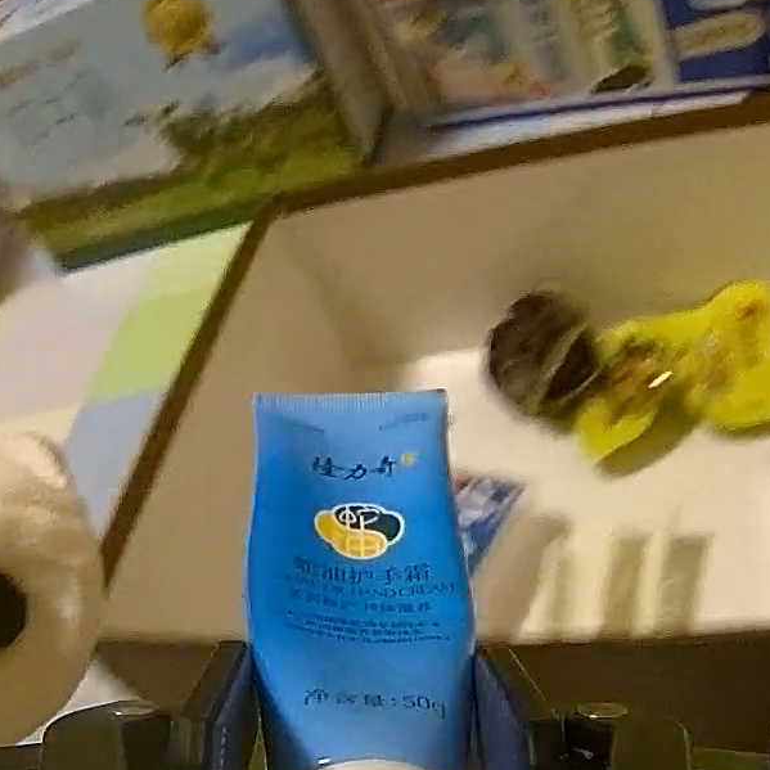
Along the viewing direction, how far away is the blue tube?
Answer:
~152 millimeters.
Can I get the width of the blue tube?
Answer:
~35 millimeters.
